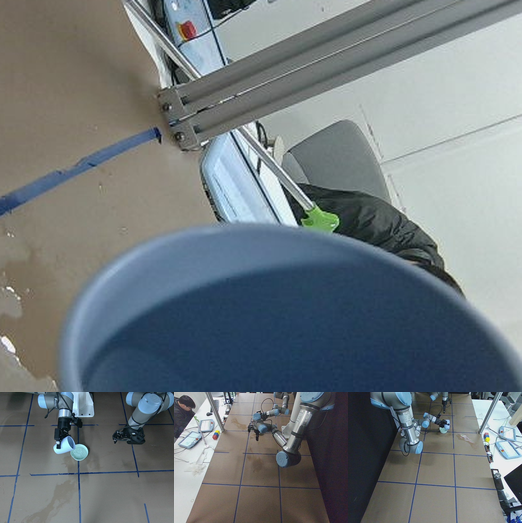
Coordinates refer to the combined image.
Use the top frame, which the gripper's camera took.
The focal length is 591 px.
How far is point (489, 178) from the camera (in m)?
2.391
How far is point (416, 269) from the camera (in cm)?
13.7
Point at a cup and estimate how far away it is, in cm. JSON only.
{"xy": [292, 365], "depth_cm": 15.1}
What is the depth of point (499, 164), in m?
2.366
